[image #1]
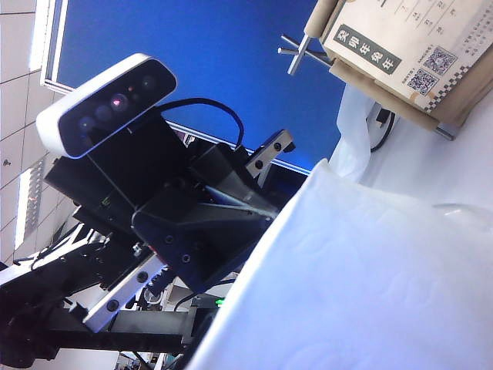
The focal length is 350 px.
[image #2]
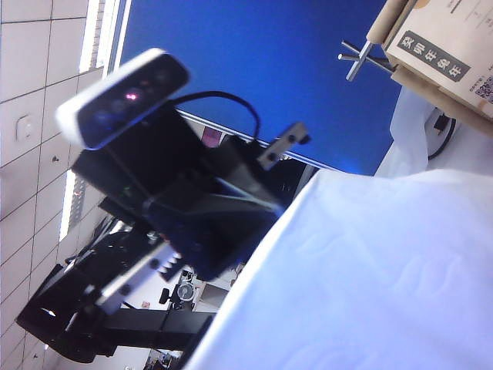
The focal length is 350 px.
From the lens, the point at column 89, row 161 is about 254mm away.
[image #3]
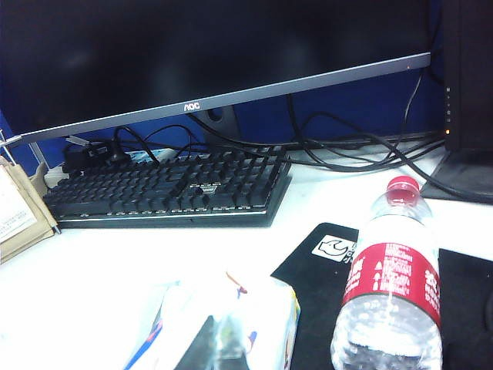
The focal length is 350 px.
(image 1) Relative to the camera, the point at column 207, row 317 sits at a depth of 436mm.
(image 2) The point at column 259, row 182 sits 183mm from the camera.
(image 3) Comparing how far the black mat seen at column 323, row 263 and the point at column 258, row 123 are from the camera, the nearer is the black mat seen at column 323, row 263.
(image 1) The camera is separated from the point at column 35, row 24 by 3360mm.
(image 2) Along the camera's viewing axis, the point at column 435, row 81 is 308mm out.
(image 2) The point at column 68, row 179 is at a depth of 4267mm.
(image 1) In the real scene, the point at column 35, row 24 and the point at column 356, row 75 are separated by 3995mm, point to point.
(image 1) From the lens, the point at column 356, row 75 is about 325mm away.
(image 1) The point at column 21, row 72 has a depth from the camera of 3388mm.
